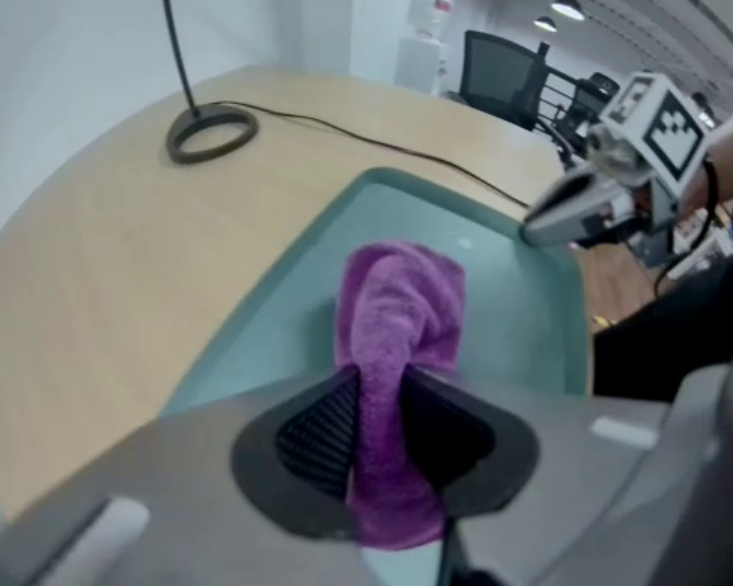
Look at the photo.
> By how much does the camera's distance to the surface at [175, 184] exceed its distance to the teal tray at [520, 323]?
Around 35 millimetres deeper.
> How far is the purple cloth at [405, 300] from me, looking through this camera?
Somewhere near 123 millimetres.
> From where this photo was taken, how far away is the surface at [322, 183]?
It's 214 millimetres away.
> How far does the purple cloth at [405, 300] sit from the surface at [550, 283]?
Looks like 160 millimetres.
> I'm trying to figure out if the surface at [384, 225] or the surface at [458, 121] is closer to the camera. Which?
Looks like the surface at [384, 225].
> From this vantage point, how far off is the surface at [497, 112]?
I'd estimate 783 millimetres.
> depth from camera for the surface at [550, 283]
The surface at [550, 283] sits about 179 millimetres away.
